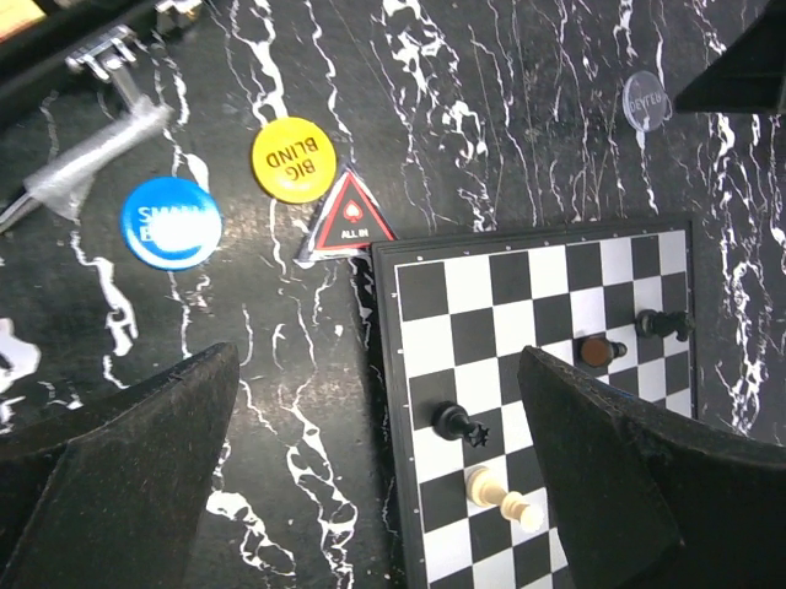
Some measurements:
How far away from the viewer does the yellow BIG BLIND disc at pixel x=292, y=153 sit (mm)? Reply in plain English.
Roughly 283 mm from the viewpoint.
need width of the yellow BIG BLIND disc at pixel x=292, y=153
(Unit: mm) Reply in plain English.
Close to 50 mm.
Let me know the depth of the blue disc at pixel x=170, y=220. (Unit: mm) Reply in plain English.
The depth is 257 mm.
